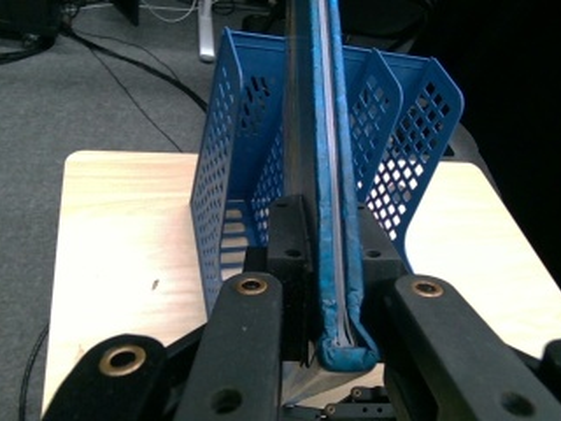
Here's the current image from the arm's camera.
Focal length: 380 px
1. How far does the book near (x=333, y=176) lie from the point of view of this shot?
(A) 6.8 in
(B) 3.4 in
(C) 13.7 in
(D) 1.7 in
B
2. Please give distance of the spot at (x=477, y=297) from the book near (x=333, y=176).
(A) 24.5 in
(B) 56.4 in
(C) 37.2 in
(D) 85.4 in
A
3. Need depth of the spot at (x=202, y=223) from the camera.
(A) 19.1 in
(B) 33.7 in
A
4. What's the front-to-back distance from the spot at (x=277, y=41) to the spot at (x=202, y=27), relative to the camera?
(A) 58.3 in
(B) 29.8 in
A
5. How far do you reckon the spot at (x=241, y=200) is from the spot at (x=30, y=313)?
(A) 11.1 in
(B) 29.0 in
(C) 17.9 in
B
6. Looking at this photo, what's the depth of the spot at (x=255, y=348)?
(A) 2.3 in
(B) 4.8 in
A
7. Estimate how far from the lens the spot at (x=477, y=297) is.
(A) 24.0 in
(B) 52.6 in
A
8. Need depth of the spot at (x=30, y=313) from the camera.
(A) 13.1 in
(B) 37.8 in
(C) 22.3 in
B
